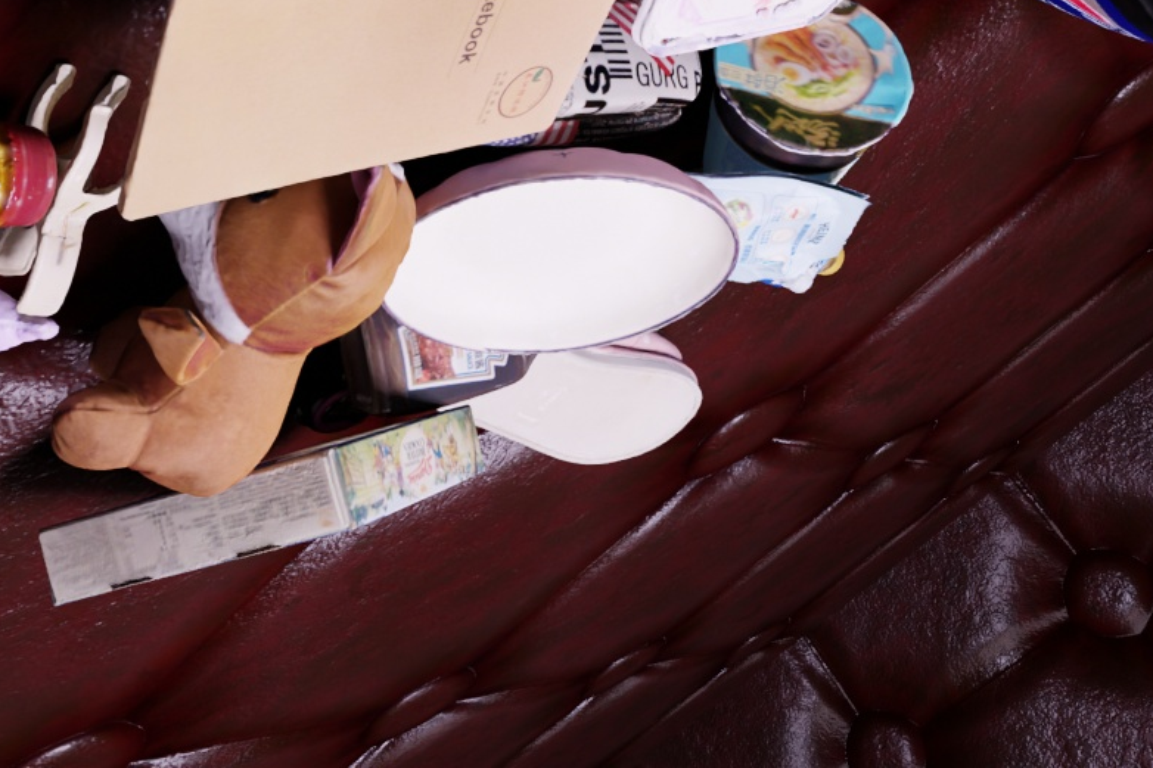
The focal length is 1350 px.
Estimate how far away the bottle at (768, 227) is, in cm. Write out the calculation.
Edge pixels: (694, 177), (862, 207)
Actual size ≈ 12.0 cm
Apparent size = √((862 - 694)² + (207 - 177)²) = 171 px
Distance from the camera = focal length · actual size / apparent size = 1350 · 12.0 / 171 = 94.7 cm
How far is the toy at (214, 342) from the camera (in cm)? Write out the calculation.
Edge pixels: (384, 167), (188, 494)
Actual size ≈ 17.7 cm
Apparent size = √((384 - 188)² + (494 - 167)²) = 381 px
Distance from the camera = focal length · actual size / apparent size = 1350 · 17.7 / 381 = 62.7 cm
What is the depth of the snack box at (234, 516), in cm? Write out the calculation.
Edge pixels: (46, 572), (478, 446)
Actual size ≈ 25.0 cm
Apparent size = √((478 - 46)² + (572 - 446)²) = 450 px
Distance from the camera = focal length · actual size / apparent size = 1350 · 25.0 / 450 = 75.0 cm
